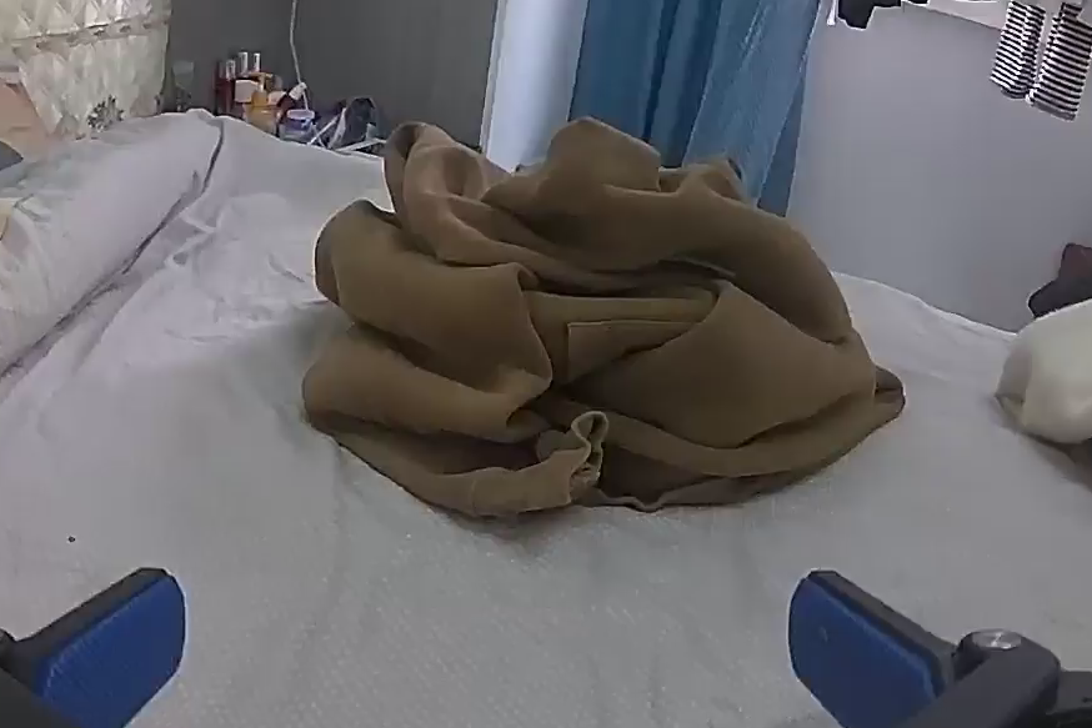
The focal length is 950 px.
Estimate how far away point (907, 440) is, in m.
0.75
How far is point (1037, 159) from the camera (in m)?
2.45
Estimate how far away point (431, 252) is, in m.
0.70
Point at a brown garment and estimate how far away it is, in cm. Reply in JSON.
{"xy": [599, 325], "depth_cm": 63.8}
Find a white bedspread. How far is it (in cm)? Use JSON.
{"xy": [404, 668], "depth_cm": 49.2}
